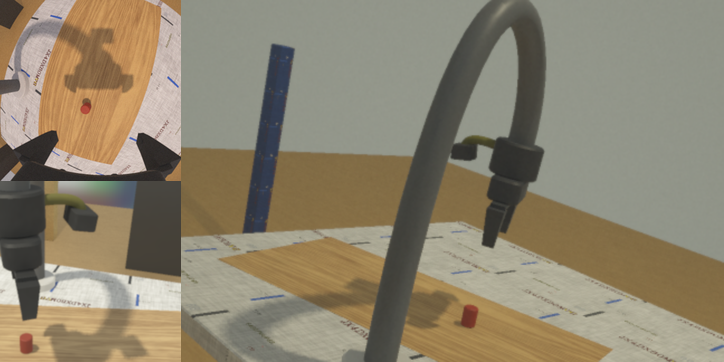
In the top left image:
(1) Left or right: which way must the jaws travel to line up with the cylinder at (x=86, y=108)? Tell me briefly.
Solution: Left for the cylinder at (x=86, y=108).
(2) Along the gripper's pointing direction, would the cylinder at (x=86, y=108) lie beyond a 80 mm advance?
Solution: Yep
